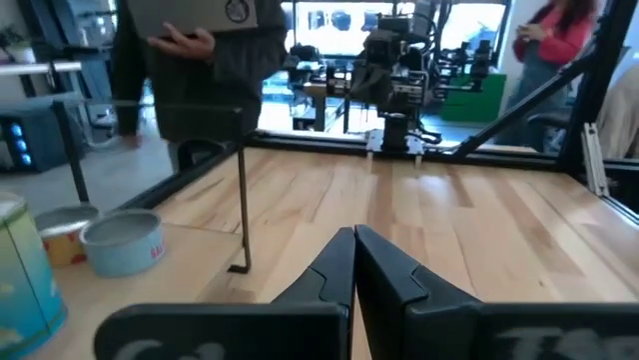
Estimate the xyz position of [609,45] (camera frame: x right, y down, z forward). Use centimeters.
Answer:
(52.0, -24.9, 58.0)

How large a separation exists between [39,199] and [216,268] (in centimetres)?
274.3

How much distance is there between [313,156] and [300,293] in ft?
2.24

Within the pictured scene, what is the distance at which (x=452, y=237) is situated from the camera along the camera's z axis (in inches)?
17.42

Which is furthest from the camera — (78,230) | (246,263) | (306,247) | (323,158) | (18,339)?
(323,158)

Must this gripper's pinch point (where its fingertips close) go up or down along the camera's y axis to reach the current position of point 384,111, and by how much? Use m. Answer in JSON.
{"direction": "up", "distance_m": 0.176}

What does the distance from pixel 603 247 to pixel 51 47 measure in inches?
187.80

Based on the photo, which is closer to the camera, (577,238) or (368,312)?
(368,312)

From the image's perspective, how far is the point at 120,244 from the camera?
27.7 cm

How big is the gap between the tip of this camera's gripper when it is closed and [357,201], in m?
0.43

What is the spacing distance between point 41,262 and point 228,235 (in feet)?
0.52

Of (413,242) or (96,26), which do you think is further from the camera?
(96,26)

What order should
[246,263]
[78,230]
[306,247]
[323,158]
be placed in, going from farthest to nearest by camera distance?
[323,158] > [306,247] > [246,263] > [78,230]

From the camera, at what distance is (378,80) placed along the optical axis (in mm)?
530

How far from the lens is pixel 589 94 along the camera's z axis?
617 millimetres

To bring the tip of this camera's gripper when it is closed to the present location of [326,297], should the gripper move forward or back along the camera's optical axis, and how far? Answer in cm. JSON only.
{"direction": "back", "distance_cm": 4.9}

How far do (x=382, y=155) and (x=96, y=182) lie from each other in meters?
2.68

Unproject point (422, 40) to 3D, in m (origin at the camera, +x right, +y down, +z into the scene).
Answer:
(0.193, -0.274, 0.618)

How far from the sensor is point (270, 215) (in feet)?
1.60

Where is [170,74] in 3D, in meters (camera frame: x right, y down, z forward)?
(-0.358, -0.255, 0.756)

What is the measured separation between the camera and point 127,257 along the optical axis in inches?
11.15

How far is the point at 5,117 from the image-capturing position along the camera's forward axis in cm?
259.2

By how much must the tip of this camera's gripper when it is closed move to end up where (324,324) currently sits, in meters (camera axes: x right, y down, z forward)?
(-0.010, -0.004, -0.074)

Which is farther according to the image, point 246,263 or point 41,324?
point 246,263

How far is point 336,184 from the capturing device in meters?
0.60

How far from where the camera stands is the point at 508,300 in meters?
0.33

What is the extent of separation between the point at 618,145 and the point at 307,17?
126.98 inches
